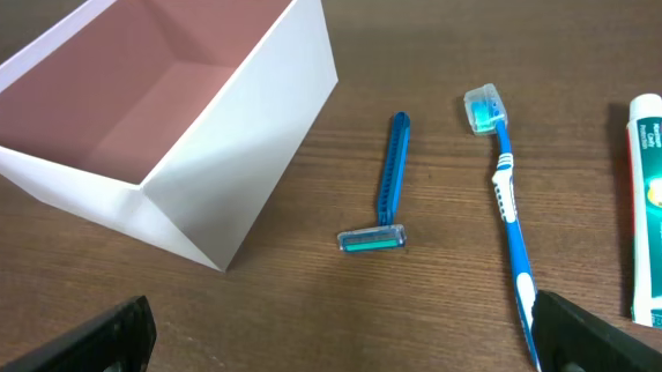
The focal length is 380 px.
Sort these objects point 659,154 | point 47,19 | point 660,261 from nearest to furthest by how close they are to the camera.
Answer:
1. point 660,261
2. point 659,154
3. point 47,19

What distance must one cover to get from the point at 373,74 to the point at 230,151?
0.166 m

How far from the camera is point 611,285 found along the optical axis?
0.189 m

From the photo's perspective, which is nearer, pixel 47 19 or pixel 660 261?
pixel 660 261

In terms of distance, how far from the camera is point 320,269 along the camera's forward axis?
227 mm

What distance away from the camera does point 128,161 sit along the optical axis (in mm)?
319

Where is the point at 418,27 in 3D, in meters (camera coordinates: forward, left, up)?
(0.355, -0.084, 0.152)

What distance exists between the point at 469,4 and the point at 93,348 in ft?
1.321

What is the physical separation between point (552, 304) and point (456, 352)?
0.378 ft

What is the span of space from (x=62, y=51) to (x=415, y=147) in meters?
0.294

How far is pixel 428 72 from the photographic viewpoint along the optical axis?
314 millimetres

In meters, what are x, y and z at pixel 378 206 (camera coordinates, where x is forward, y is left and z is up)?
(0.238, -0.030, -0.013)

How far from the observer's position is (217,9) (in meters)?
0.315

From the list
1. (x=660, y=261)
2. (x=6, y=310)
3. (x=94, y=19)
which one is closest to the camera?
(x=660, y=261)

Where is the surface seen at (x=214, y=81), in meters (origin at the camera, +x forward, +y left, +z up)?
(0.364, 0.114, 0.102)

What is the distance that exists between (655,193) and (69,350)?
0.254m

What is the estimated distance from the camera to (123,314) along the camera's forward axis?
84mm

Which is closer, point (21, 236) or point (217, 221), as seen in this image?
point (217, 221)

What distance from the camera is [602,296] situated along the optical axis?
18.7 centimetres

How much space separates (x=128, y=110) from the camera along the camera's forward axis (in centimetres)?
36.2

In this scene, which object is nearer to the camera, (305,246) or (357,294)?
(357,294)

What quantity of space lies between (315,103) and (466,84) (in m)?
0.121

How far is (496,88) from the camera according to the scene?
28.7 centimetres
